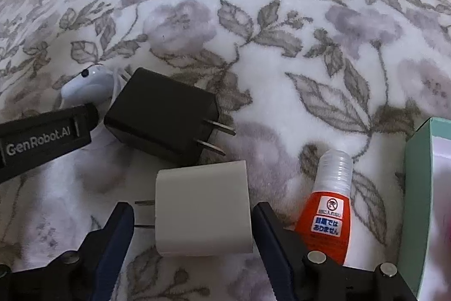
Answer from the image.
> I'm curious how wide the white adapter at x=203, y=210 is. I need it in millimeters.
roughly 40 mm
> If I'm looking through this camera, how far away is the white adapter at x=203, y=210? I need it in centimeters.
About 10.6 cm.
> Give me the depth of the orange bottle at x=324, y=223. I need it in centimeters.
Approximately 9.5 cm.
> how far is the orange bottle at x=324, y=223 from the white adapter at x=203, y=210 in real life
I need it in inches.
Roughly 2.1 in.
